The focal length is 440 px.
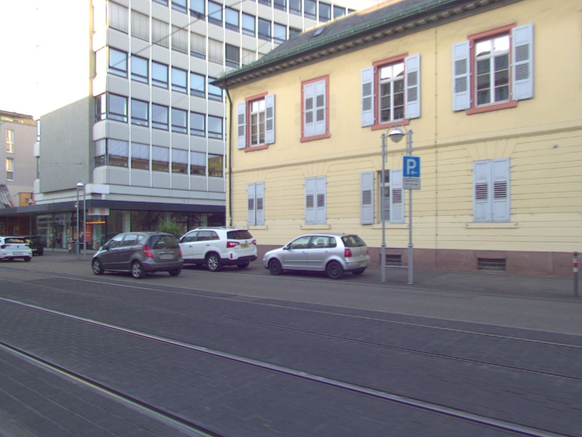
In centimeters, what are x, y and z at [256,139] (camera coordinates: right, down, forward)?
(-167, -374, 2155)

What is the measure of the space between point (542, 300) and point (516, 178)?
551 centimetres

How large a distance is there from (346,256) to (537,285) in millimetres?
5147

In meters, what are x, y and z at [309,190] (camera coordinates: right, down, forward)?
(0.79, -1.19, 19.37)

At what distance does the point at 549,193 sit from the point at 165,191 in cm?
2697

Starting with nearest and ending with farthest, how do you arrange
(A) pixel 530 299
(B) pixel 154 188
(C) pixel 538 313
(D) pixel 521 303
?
(C) pixel 538 313, (D) pixel 521 303, (A) pixel 530 299, (B) pixel 154 188

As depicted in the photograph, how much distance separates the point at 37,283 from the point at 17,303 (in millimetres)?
3865

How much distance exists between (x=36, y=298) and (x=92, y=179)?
2448cm

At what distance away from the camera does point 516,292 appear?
11.1 meters

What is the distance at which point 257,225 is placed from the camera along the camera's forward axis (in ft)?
69.6

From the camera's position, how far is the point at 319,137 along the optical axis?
1906 cm

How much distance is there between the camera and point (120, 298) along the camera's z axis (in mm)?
9578

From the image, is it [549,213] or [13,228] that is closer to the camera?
[549,213]

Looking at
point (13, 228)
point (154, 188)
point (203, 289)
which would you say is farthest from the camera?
point (13, 228)

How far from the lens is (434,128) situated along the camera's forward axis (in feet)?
52.8

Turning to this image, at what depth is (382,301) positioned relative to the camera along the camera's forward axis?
988 cm

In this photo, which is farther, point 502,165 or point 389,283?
point 502,165

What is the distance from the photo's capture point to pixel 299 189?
1967cm

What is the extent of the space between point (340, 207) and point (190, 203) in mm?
20420

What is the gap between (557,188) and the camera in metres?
13.8

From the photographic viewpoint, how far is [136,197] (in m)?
32.4

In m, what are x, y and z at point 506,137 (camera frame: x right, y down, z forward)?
(6.91, -2.53, 14.66)

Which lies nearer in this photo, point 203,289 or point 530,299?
point 530,299
